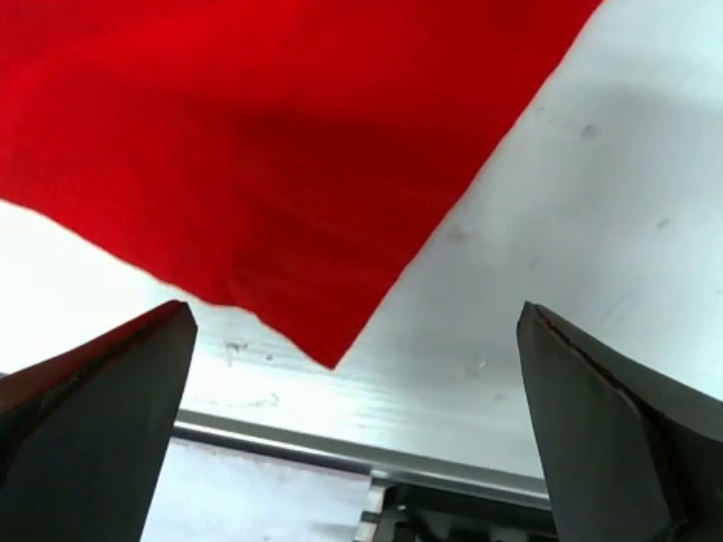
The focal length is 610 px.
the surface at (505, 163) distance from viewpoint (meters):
0.140
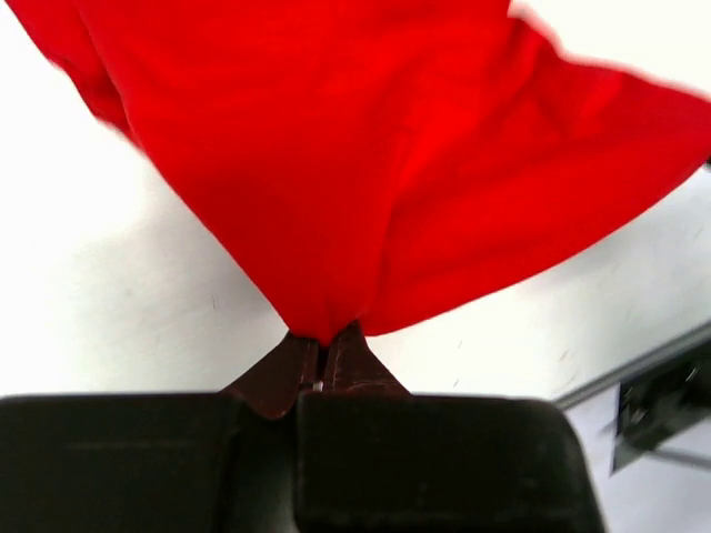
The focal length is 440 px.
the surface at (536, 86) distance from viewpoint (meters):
0.257
